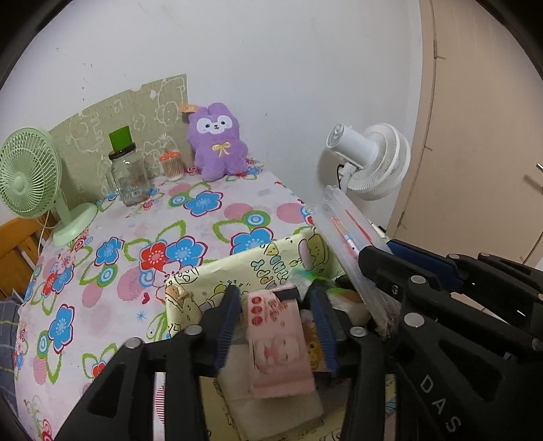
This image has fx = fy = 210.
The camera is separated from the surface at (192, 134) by 44.4cm.
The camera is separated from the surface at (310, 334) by 14.4cm.
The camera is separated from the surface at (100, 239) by 33.0cm.
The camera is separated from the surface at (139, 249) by 30.7cm.
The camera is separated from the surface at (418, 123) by 75.9cm.
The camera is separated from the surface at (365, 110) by 68.3cm.
